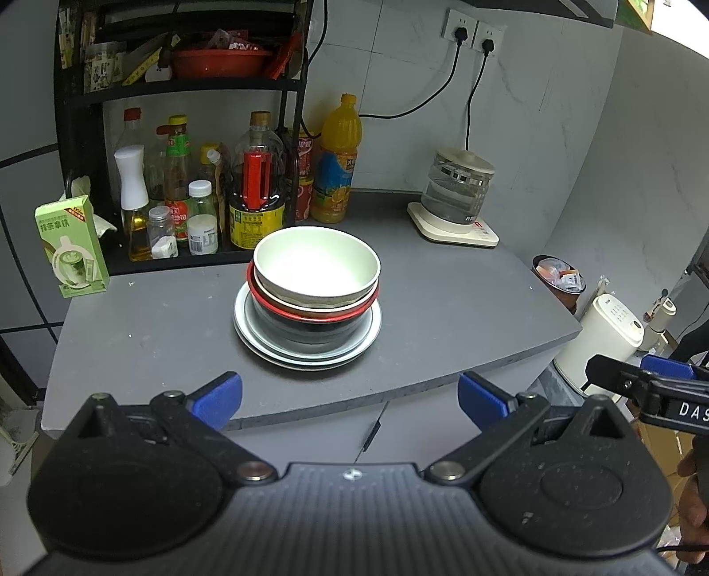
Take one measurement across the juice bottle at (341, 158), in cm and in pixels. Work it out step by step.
Real size ≈ 6.8 cm
Endpoints: (321, 155), (355, 161)
Size in pixels = √((355 - 321)² + (161 - 155)²) = 35 px
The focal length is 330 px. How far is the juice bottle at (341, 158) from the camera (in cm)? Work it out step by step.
Distance from the camera = focal length · real size / size in pixels = 330 · 6.8 / 35 = 64.1 cm
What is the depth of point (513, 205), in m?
1.004
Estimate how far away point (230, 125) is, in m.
0.560
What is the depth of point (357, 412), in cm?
46.0
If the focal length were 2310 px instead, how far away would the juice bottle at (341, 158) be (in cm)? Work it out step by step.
Distance from the camera = focal length · real size / size in pixels = 2310 · 6.8 / 35 = 448.8 cm
